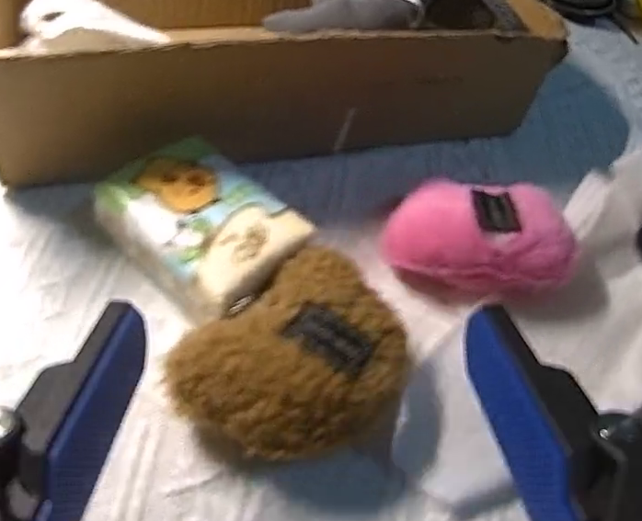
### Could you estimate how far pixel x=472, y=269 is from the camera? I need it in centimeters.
Its depth is about 19.3 cm.

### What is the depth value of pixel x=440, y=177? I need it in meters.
0.255 m, roughly.

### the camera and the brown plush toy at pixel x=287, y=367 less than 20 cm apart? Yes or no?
yes

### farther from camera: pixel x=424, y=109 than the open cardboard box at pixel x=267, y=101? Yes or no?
yes

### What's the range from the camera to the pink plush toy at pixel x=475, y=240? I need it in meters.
Its depth is about 0.187 m.

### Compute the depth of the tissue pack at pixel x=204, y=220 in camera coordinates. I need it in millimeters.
Roughly 179 mm from the viewpoint.

